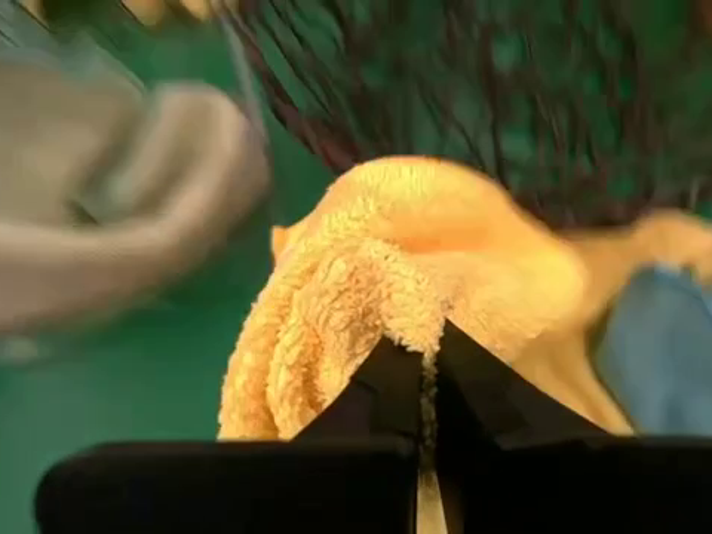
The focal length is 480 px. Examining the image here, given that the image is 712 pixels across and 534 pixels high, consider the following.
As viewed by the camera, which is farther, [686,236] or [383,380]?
[686,236]

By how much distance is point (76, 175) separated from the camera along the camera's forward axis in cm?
26.1

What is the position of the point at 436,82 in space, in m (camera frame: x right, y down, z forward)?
(0.058, -0.131, 0.339)

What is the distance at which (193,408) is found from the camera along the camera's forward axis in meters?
0.302

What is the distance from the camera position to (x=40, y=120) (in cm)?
24.4

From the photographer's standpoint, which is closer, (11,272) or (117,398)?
(11,272)

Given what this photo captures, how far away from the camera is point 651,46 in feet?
1.065

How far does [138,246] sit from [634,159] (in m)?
0.305

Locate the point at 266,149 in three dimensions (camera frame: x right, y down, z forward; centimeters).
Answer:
(-6.4, -8.4, 34.5)

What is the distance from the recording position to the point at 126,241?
0.776 feet

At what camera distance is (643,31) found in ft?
1.080

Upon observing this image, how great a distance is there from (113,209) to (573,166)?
0.282 meters

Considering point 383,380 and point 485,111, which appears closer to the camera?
point 383,380

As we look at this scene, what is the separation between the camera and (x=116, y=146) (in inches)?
10.81

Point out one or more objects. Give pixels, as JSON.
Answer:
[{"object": "yellow towel", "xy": [399, 267]}]

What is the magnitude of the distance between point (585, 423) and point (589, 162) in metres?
0.295

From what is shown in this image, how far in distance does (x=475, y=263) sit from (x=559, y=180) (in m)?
0.212

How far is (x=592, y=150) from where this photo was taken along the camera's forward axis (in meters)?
0.315
